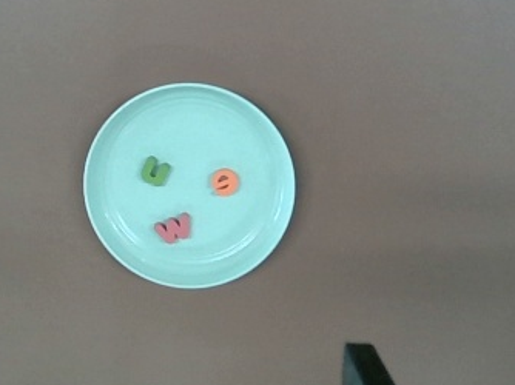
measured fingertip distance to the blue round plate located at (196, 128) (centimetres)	40.9
